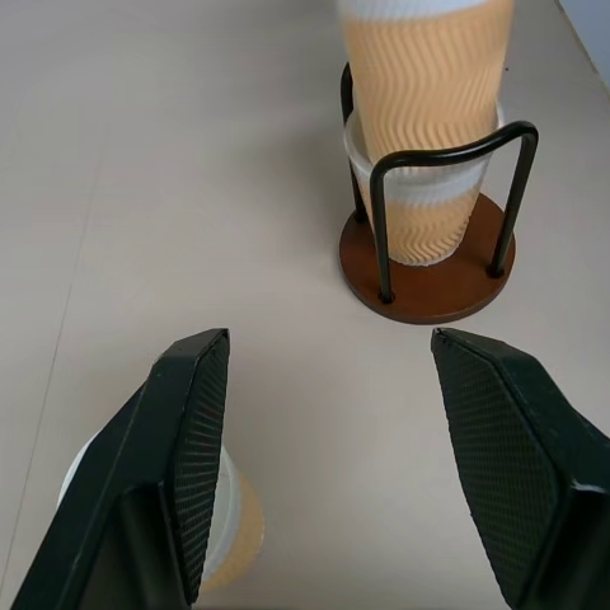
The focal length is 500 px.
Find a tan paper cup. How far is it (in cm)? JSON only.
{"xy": [426, 57], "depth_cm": 17.6}
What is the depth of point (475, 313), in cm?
28.2
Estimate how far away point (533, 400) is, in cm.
6.9
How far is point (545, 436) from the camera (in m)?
0.064
